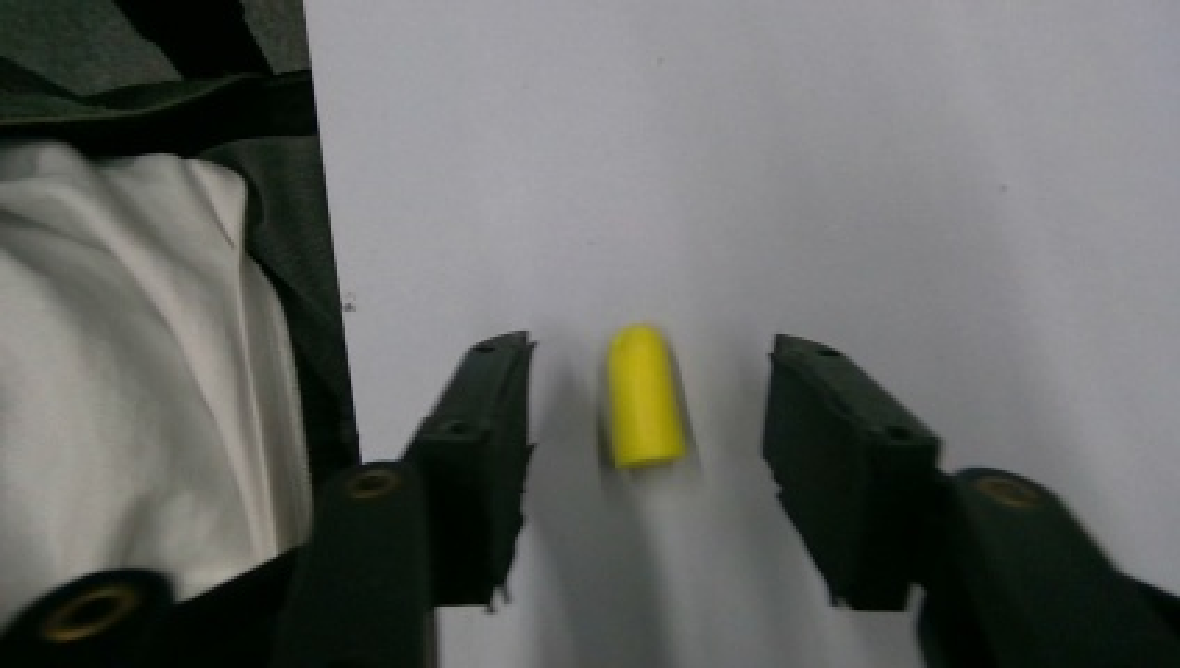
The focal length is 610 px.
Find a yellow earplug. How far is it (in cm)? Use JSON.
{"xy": [644, 410], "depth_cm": 10.2}
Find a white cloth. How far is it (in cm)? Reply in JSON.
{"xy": [154, 455], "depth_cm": 19.2}
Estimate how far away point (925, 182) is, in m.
0.119
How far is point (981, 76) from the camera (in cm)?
12.2
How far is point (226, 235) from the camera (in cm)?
24.3
